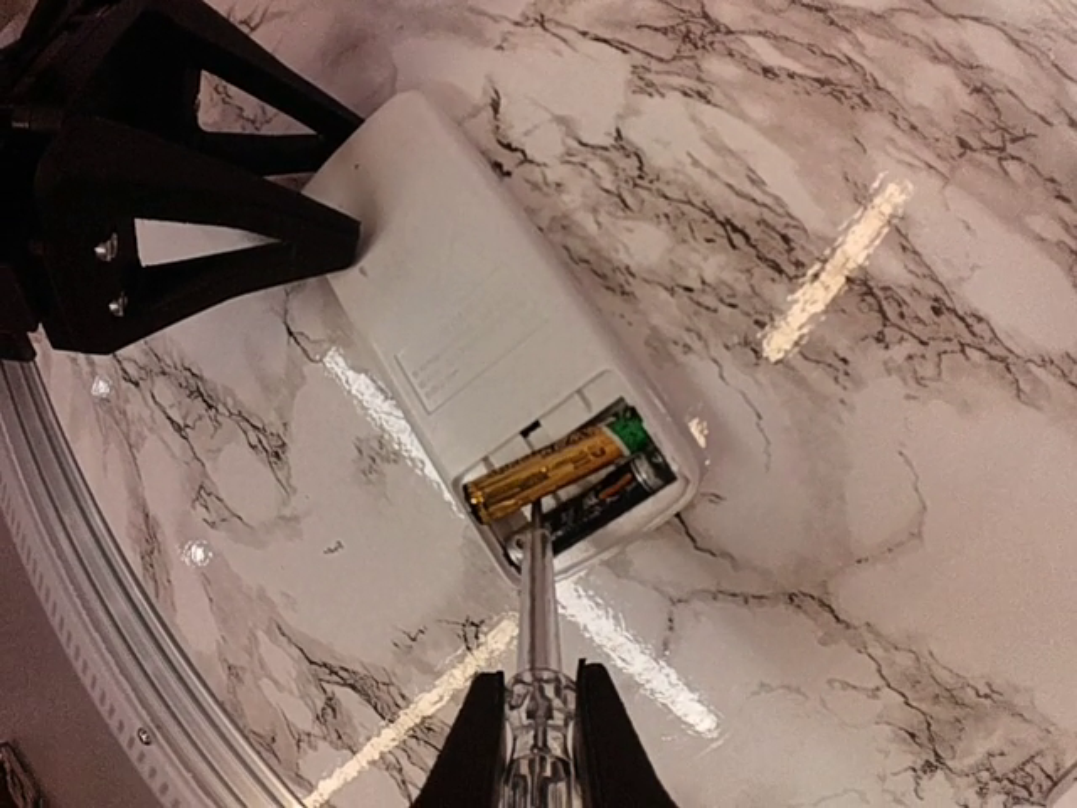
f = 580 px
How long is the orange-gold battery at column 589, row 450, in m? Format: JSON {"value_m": 0.042}
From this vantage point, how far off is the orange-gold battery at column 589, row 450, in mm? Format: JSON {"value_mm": 125}
